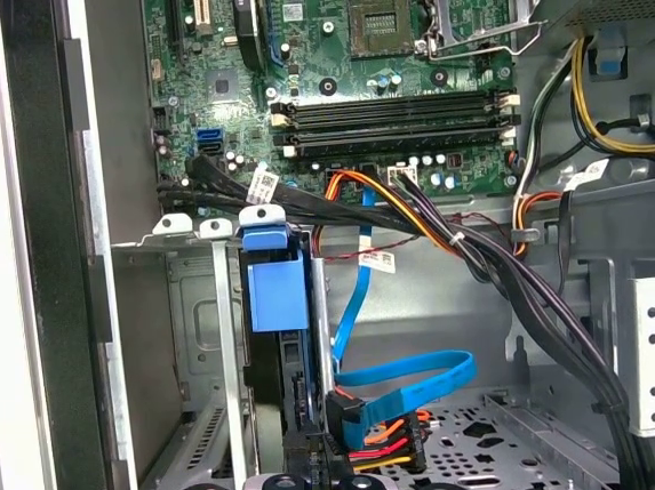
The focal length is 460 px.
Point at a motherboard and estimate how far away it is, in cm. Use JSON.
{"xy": [301, 90], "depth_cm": 30.6}
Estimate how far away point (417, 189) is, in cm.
26.7
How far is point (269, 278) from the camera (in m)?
0.173
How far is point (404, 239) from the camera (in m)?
0.294
